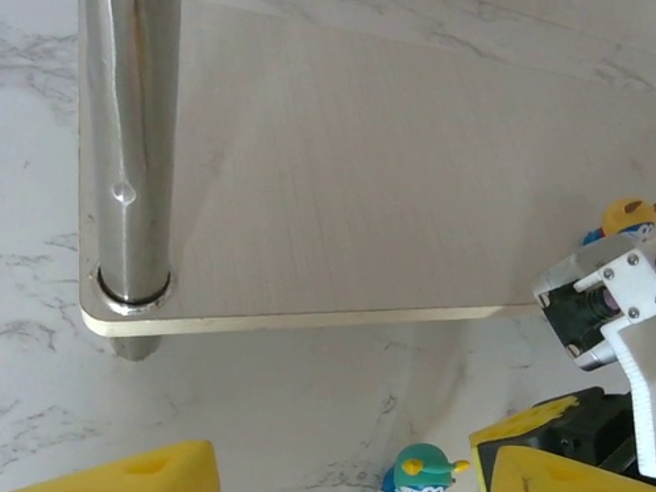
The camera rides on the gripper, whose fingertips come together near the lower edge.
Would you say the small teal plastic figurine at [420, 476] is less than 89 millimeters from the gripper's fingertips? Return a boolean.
False
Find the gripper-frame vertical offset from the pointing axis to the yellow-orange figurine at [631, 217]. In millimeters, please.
The gripper should go 23 millimeters down.
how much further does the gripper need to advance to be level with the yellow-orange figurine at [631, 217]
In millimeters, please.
210 millimeters more.
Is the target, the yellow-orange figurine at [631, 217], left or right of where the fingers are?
Right, I think.
